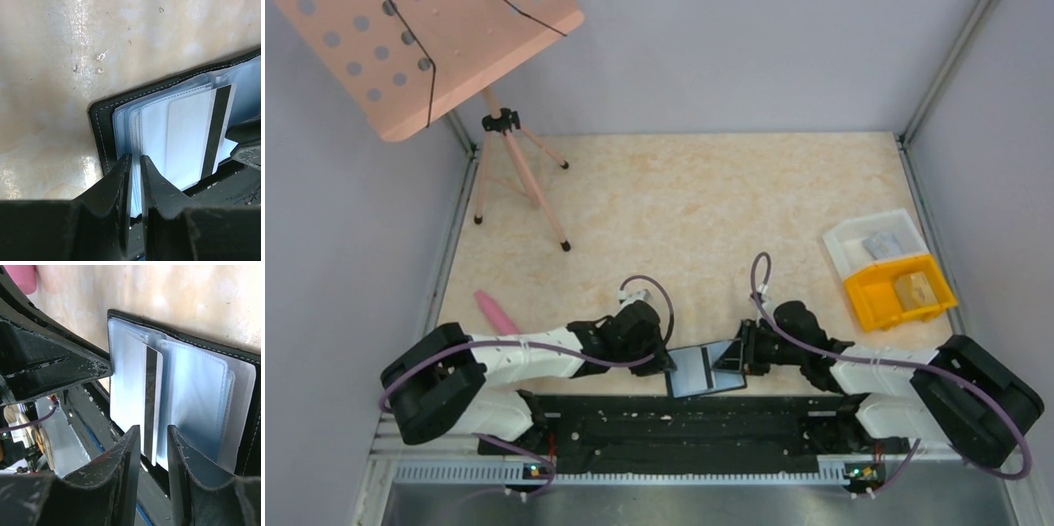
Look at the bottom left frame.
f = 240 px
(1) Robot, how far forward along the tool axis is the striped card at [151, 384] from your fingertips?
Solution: approximately 2.6 cm
